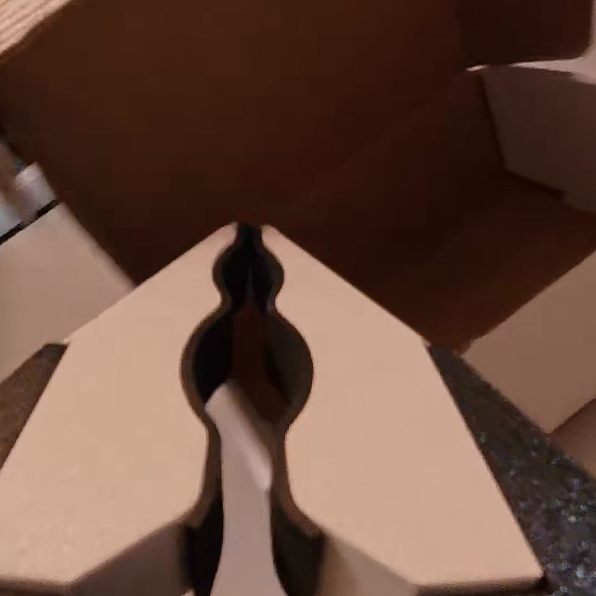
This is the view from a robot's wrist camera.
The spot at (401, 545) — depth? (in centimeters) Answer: 6.9
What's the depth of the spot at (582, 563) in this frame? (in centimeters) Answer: 6.9
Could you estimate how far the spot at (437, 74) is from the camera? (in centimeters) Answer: 21.5
